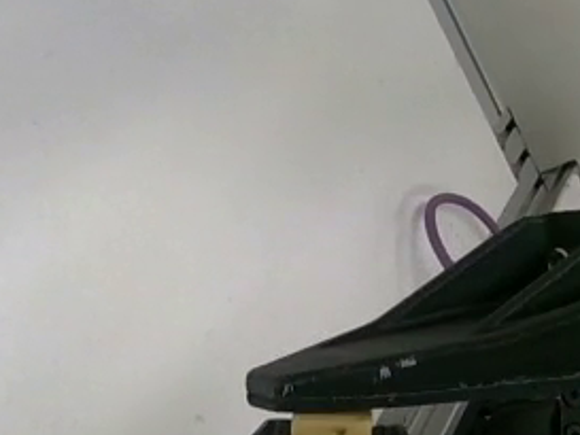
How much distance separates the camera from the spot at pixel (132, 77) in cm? 40.6
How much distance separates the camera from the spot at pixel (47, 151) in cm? 36.4
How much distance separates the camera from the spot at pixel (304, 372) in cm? 12.8
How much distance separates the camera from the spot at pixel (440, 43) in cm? 62.6
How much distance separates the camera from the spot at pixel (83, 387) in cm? 34.6
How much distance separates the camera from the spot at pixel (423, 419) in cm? 51.2
